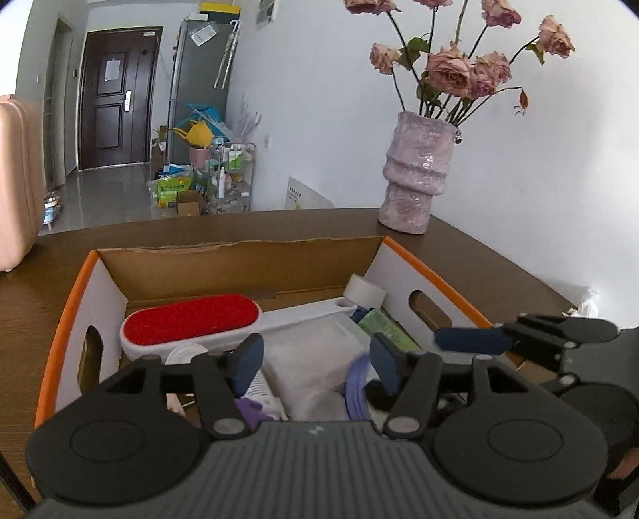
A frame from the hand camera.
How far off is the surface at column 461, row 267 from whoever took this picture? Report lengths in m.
0.50 meters
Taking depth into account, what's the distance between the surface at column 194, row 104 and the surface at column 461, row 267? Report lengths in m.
2.77 meters
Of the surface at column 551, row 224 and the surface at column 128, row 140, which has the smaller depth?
the surface at column 551, row 224
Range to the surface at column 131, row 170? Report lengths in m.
3.37 meters
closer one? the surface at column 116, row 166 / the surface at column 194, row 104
the surface at column 194, row 104
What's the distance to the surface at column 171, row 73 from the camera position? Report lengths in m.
3.18 meters
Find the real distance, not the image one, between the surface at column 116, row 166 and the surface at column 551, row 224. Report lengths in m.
4.79 meters
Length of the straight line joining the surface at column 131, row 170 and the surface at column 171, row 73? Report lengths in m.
1.49 meters
